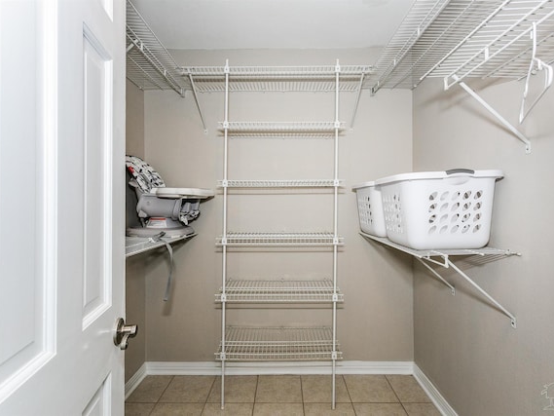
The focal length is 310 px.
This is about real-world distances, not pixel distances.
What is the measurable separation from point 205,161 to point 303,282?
1.08 metres

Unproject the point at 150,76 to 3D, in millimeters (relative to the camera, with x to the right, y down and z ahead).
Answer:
(-802, -835, 1972)

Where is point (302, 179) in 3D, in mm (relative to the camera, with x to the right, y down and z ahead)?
(176, -194, 2115)

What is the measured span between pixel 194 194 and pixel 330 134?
1.01 meters

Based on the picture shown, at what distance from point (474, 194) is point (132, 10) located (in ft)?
5.31

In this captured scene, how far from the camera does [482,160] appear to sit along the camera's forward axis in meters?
1.37

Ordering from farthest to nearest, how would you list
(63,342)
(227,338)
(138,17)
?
(227,338) > (138,17) > (63,342)

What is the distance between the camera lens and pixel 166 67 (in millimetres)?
1844

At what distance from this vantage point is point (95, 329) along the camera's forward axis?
67 cm

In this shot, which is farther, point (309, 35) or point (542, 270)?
point (309, 35)

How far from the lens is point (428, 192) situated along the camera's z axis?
1.23m

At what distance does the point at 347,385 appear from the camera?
1995mm

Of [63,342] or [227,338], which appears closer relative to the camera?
[63,342]

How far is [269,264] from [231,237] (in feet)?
1.23

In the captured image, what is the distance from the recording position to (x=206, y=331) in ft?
7.06

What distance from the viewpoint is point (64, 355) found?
0.55 meters

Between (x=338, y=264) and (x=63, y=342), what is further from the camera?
(x=338, y=264)

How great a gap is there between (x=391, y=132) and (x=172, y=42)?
63.1 inches

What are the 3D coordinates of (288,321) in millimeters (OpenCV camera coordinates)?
(83, 796, 2145)

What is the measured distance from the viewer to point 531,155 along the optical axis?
1.10 m

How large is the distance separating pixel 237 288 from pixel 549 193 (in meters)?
1.61

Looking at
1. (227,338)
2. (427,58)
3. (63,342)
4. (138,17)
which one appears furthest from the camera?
(227,338)

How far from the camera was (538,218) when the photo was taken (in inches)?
42.1
